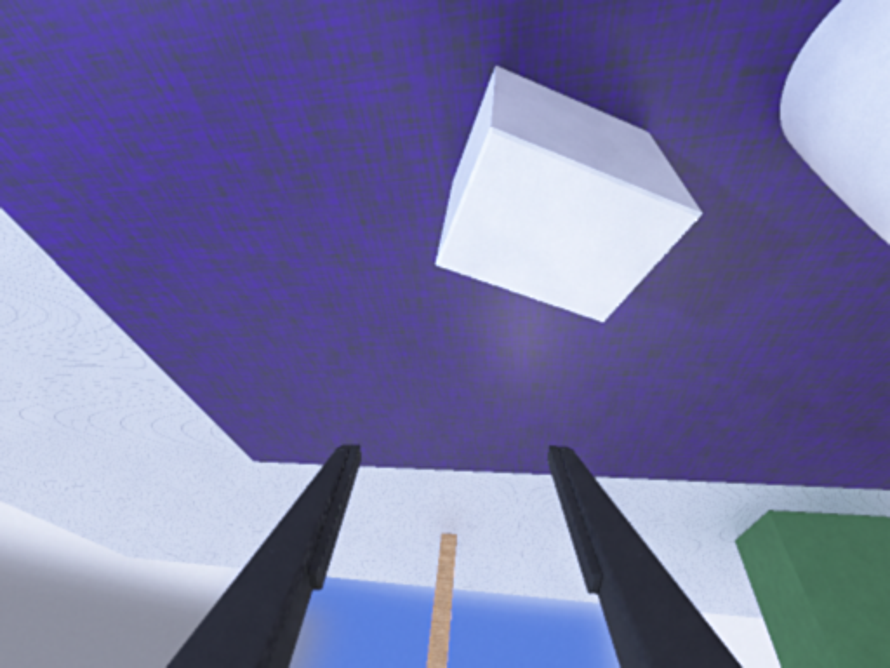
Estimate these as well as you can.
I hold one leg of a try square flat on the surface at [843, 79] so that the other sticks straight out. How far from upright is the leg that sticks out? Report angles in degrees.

About 87 deg.

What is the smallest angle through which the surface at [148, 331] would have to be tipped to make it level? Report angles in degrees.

About 0 deg.

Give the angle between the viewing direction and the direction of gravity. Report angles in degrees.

About 46 deg.

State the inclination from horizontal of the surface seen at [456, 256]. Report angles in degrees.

About 0 deg.

